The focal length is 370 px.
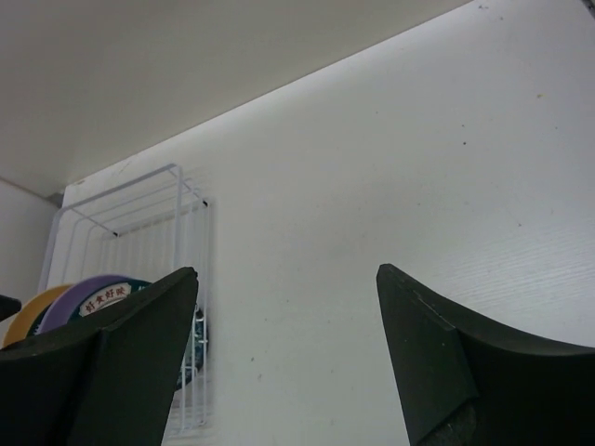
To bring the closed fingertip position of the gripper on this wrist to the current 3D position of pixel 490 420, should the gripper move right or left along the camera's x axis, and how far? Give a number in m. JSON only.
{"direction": "right", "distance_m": 0.038}

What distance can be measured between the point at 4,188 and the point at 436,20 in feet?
3.33

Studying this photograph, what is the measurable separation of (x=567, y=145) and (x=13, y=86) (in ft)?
2.87

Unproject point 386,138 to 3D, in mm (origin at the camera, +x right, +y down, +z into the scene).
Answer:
(134, -134, 564)

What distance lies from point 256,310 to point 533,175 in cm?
41.8

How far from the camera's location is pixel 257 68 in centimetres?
65.6

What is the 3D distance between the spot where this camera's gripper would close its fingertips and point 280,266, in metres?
0.42

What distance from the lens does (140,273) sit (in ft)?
2.27

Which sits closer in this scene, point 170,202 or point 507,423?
point 507,423

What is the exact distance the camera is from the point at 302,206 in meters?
0.59

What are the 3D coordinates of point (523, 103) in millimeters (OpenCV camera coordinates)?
(303, -165, 491)

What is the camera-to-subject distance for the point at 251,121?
70.7 centimetres

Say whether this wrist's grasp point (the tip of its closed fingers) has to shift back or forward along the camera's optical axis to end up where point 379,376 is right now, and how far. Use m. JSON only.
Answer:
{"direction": "forward", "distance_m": 0.300}

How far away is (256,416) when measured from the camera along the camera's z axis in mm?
498

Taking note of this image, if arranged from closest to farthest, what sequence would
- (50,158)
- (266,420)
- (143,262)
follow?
1. (266,420)
2. (143,262)
3. (50,158)

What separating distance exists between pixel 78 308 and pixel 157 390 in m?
0.46

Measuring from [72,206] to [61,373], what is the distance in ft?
3.01

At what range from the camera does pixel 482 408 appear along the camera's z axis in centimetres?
6.3

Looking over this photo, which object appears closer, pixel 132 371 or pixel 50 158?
pixel 132 371

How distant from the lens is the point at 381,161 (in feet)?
1.82

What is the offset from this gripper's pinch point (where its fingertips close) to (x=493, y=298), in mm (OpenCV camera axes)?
(232, 66, 277)

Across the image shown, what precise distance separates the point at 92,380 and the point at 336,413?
0.44 m

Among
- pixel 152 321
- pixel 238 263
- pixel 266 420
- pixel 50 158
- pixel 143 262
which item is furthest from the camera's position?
pixel 50 158

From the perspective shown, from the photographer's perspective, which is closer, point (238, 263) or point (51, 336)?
point (51, 336)

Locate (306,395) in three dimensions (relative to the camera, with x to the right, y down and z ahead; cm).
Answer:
(0.9, 22.2, 47.9)

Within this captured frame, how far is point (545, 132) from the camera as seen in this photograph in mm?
466

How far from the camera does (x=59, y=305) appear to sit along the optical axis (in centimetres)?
47.1
